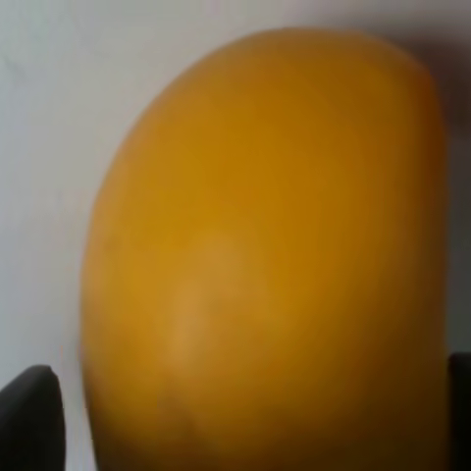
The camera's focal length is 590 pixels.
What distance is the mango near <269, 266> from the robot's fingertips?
52 millimeters from the fingertips.
